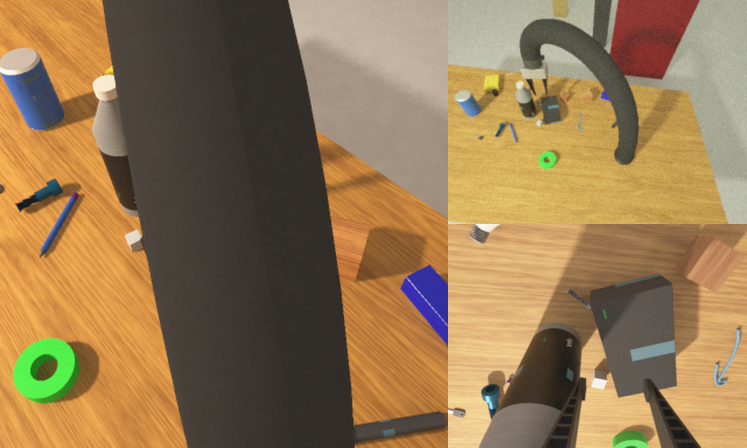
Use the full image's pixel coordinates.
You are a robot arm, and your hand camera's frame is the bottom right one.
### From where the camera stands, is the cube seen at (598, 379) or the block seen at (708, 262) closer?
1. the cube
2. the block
2

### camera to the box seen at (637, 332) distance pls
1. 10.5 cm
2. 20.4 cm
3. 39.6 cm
2

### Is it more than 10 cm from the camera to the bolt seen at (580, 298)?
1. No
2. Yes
2

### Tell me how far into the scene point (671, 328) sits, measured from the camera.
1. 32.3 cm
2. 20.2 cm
2

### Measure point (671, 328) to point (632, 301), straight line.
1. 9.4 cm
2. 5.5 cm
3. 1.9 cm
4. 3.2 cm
2

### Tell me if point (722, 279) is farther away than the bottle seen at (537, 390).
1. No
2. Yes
2

